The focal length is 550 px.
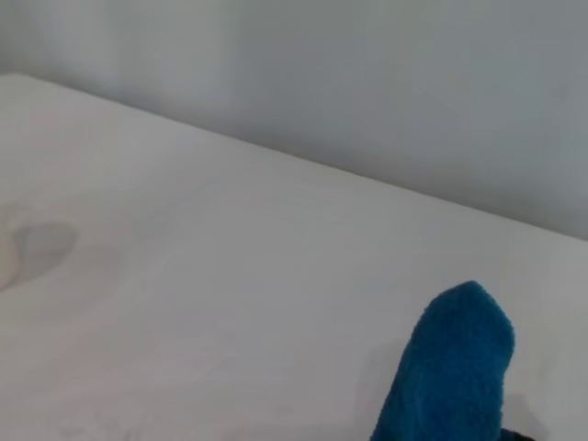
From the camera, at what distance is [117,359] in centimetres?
33.2

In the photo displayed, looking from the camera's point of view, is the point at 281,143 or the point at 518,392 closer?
the point at 518,392

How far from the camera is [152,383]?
1.035ft

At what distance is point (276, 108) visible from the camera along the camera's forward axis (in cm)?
50.6

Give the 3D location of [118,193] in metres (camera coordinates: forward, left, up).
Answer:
(0.481, 0.156, 0.025)

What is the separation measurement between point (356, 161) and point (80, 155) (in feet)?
0.871

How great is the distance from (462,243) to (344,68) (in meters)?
0.165

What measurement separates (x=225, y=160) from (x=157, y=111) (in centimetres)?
13.1

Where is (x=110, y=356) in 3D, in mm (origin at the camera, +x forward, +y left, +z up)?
(335, 113, -80)

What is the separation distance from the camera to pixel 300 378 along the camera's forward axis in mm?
312

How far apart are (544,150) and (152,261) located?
294 millimetres

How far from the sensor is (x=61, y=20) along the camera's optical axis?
0.569 metres

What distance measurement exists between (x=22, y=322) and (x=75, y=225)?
10.4 centimetres

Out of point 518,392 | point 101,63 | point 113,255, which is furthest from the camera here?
point 101,63

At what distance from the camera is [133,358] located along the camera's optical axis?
331mm

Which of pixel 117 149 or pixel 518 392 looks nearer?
pixel 518 392

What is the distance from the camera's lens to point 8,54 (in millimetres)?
646

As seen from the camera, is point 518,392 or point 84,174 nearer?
point 518,392

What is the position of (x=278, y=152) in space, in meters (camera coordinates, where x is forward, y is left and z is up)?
(0.538, 0.021, 0.068)

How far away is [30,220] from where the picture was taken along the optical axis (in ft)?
1.511

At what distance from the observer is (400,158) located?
0.475m

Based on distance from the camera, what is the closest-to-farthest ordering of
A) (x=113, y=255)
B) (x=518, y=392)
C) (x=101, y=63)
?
1. (x=518, y=392)
2. (x=113, y=255)
3. (x=101, y=63)

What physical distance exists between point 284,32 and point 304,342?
25.2 centimetres
